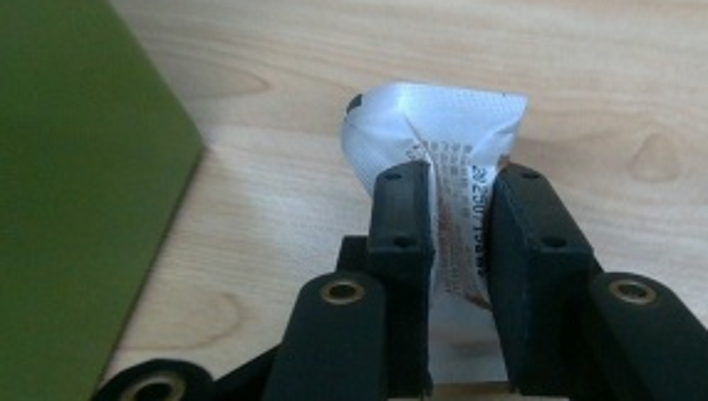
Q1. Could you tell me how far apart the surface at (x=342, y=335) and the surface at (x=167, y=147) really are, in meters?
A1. 0.082 m

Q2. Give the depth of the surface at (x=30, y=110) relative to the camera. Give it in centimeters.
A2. 9.1 cm

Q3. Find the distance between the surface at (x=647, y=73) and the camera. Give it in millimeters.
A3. 139 mm

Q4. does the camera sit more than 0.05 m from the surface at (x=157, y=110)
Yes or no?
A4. yes

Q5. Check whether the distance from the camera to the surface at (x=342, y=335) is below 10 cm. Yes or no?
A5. yes

